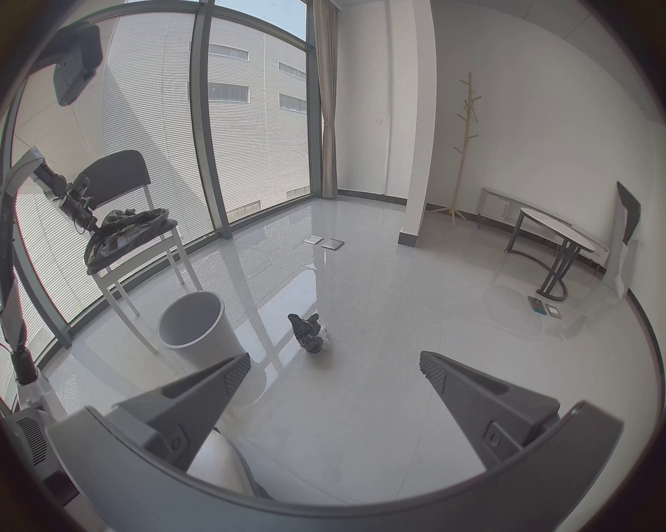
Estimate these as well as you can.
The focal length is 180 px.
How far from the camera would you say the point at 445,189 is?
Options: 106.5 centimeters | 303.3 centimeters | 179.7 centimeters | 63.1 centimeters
179.7 centimeters
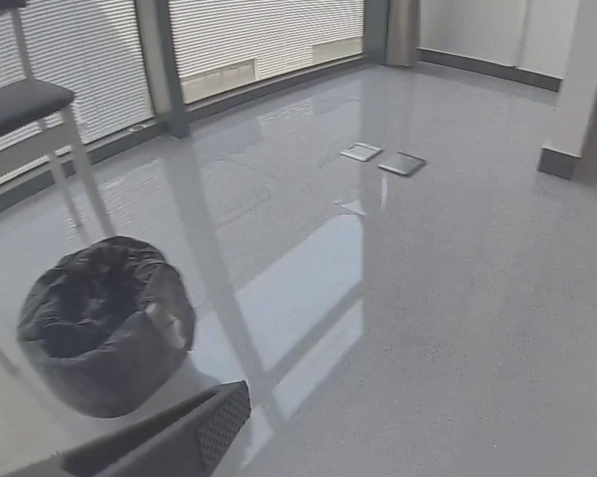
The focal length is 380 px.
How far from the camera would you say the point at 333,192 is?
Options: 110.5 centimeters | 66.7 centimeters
110.5 centimeters
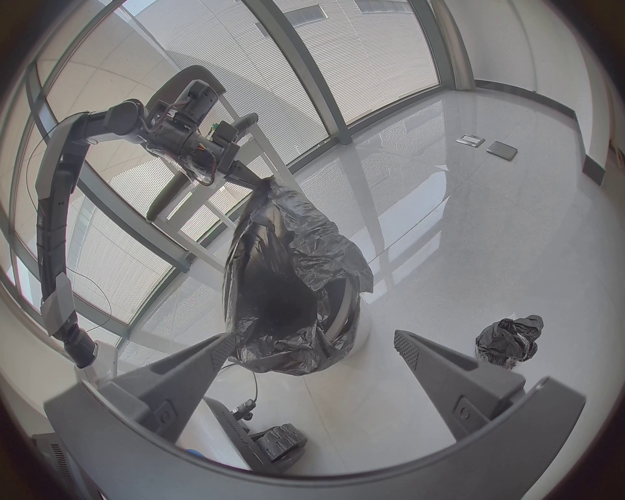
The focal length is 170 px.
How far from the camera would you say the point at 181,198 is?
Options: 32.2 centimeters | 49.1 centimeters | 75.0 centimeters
32.2 centimeters
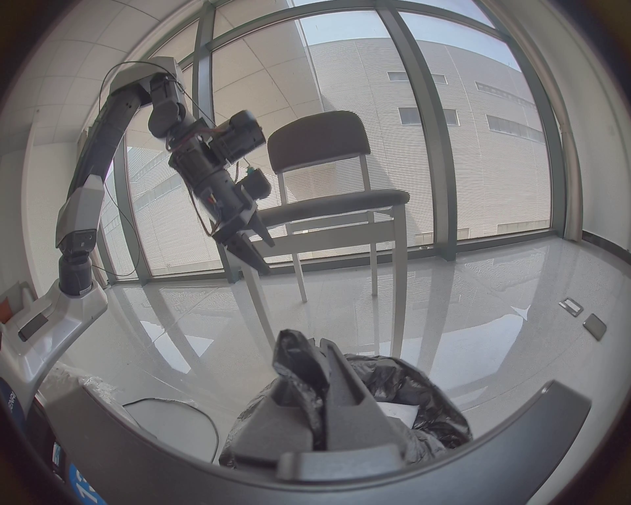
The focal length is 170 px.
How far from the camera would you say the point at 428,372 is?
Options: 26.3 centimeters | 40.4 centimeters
40.4 centimeters
